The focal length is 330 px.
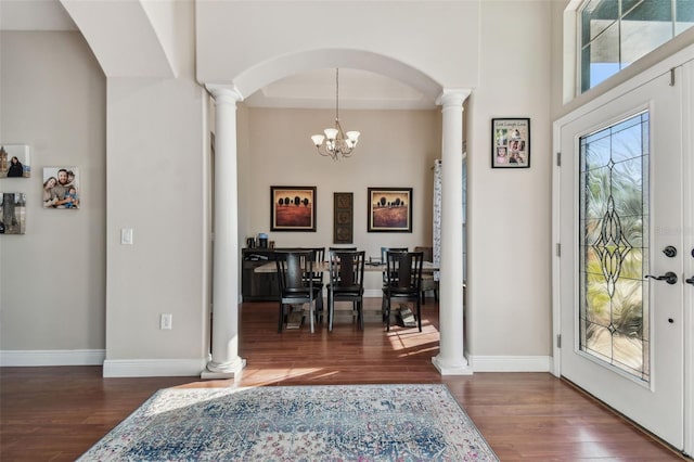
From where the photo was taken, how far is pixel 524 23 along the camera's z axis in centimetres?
286

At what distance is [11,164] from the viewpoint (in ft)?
9.41

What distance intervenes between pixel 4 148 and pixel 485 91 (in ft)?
13.7

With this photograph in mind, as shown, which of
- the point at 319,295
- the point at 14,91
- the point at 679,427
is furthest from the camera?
the point at 319,295

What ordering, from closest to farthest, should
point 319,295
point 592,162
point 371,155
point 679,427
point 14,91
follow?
point 679,427 → point 592,162 → point 14,91 → point 319,295 → point 371,155

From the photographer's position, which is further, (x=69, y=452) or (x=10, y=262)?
(x=10, y=262)

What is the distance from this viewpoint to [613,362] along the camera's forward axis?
7.42 ft

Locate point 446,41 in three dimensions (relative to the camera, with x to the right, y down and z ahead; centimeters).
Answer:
(83, -158, 278)

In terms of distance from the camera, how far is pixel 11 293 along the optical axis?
9.57 feet

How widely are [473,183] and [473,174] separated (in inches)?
3.3

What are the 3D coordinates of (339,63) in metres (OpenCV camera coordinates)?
(-0.06, -1.50, 2.97)

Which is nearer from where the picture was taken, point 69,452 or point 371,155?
point 69,452

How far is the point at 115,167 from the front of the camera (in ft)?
9.06

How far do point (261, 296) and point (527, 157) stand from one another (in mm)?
4429

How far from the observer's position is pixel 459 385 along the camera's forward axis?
8.58 ft

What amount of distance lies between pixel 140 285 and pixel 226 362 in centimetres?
96

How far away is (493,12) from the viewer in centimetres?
283

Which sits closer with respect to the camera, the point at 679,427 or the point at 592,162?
the point at 679,427

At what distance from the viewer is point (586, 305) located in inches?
99.4

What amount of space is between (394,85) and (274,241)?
348 cm

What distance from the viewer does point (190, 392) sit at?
249 cm

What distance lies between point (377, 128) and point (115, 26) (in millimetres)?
4418

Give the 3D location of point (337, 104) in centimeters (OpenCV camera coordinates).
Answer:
(-17, -227, 596)
